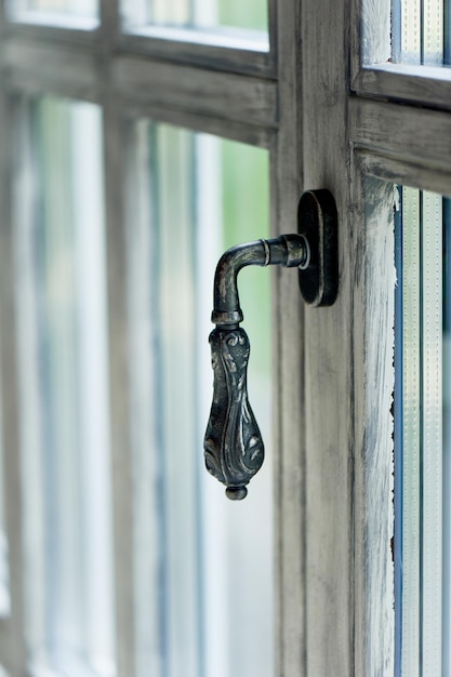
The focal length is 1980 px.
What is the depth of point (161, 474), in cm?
149.6
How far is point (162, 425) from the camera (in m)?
1.490
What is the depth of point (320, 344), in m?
1.168
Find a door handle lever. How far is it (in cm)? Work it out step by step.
Pixel: (234, 342)
Edges: (212, 474), (312, 190)
Apparent size = sqrt((312 - 212)^2 + (474 - 190)^2) = 301 px
True size: about 17.0 cm
Depth = focal length * true size / apparent size = 1980 * 17.0 / 301 = 111.8 cm
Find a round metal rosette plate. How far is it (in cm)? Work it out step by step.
Pixel: (320, 248)
Edges: (317, 190), (321, 305)
Apparent size = sqrt((321 - 317)^2 + (305 - 190)^2) = 115 px
True size: about 6.6 cm
Depth = focal length * true size / apparent size = 1980 * 6.6 / 115 = 113.6 cm
